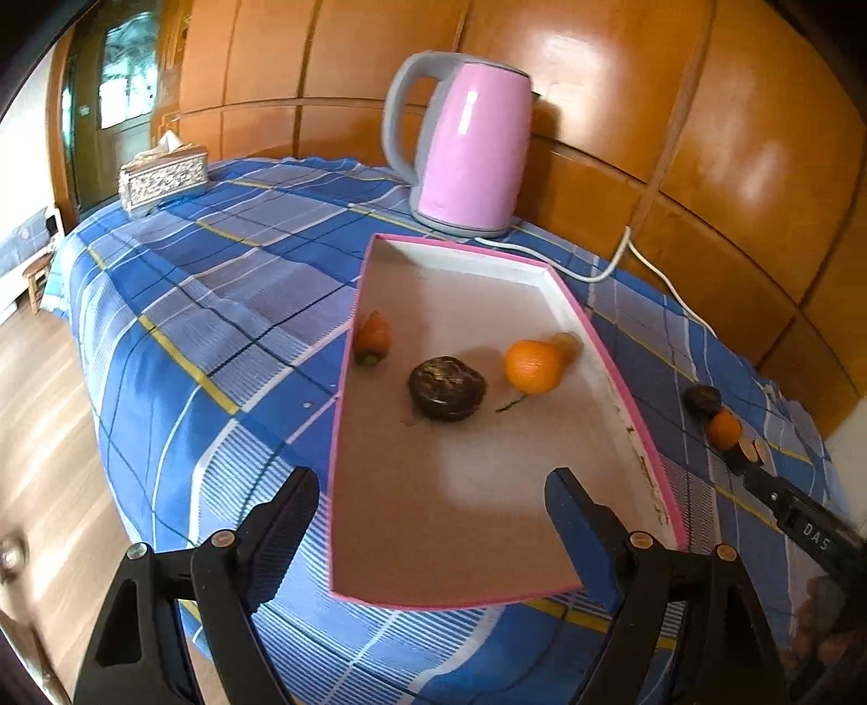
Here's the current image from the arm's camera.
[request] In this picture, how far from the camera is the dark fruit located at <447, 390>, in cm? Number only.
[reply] 18.2
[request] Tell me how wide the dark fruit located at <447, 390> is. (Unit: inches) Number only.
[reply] 1.7
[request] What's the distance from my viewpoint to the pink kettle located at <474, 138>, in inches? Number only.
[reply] 12.3
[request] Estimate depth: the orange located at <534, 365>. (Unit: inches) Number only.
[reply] 7.9
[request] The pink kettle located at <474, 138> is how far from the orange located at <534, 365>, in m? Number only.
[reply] 0.293
